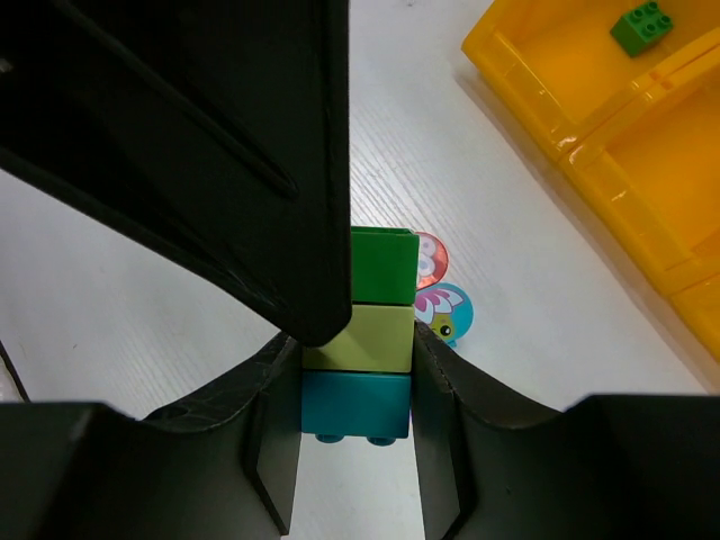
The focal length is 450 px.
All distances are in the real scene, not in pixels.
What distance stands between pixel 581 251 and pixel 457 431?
0.308 m

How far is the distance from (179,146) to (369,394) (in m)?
0.083

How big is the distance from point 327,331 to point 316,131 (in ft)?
0.135

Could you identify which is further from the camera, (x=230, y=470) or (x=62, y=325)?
(x=62, y=325)

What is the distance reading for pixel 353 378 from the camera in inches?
4.92

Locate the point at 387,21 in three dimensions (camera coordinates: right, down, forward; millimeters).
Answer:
(27, -213, 381)

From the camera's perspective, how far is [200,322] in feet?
1.034

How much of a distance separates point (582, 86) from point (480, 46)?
10.0cm

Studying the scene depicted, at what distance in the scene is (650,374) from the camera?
0.312 metres

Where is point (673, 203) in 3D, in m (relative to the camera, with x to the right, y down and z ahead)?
(0.247, -0.051, 0.342)

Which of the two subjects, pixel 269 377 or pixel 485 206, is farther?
pixel 485 206

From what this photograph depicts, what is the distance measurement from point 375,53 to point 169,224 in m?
0.345

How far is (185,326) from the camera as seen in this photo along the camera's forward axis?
314 mm

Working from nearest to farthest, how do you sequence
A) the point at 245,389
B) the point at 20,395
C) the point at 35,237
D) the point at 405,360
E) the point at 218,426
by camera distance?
the point at 218,426 → the point at 245,389 → the point at 405,360 → the point at 20,395 → the point at 35,237

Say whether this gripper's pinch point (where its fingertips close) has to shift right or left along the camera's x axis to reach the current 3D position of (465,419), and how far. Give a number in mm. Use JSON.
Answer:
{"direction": "right", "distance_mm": 17}

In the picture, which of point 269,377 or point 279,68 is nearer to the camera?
point 279,68

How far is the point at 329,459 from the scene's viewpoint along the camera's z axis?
0.294 m

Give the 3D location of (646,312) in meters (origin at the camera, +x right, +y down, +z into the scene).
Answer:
(0.213, 0.032, 0.323)

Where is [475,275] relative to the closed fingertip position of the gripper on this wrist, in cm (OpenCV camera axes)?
(8.8, -1.6, 17.8)

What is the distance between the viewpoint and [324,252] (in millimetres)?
86

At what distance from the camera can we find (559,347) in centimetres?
31.5

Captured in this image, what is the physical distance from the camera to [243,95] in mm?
71

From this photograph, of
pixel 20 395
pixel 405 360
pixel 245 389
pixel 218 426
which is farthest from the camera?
pixel 20 395

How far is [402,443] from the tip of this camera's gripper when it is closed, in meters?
0.181

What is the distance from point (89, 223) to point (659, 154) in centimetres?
44.9

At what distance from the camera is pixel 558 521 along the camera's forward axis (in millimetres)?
41

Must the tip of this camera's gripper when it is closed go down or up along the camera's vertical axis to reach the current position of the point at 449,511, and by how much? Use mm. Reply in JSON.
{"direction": "down", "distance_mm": 20}
